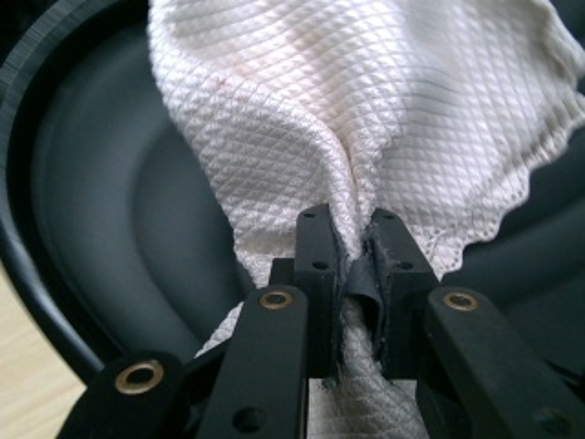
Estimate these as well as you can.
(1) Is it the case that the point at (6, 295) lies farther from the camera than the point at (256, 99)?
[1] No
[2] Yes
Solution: 2
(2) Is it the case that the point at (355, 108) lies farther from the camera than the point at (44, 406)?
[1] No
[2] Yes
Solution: 1
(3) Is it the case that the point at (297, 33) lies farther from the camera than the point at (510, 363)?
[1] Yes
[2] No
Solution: 1
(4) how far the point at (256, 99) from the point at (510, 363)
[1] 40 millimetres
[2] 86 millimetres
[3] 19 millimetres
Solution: 2
